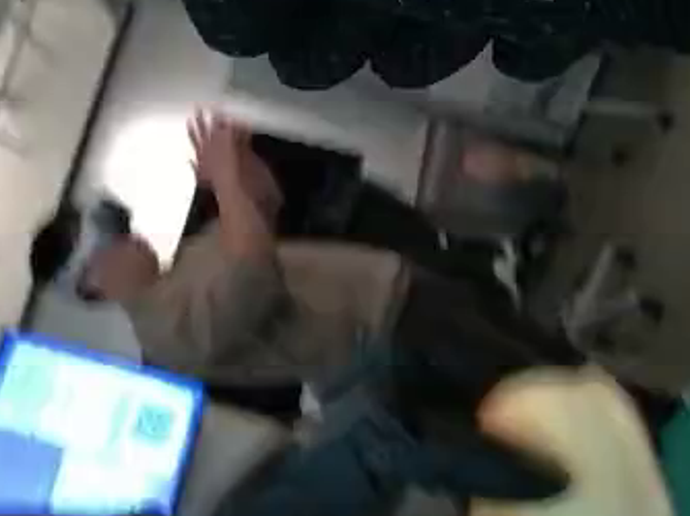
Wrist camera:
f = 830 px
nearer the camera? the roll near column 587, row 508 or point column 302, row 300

roll near column 587, row 508

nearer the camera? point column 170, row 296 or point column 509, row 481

point column 509, row 481

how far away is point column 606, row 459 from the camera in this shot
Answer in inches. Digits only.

10.6

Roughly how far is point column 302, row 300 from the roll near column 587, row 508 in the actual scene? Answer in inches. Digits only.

46.7

